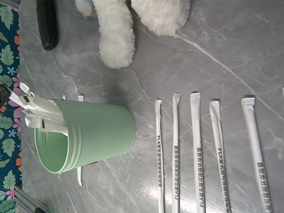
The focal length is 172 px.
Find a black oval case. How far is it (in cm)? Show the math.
Position in the image: (46, 19)
Edge pixels: (37, 20), (57, 18)
Span in the image = √((57 − 37)² + (20 − 18)²) = 20 px
Physical span ≈ 6.2 cm
Depth = focal length × physical span / span in the image = 172 × 6.2 / 20 = 53.3 cm
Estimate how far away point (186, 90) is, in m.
0.290
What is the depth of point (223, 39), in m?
0.254
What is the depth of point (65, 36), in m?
0.492
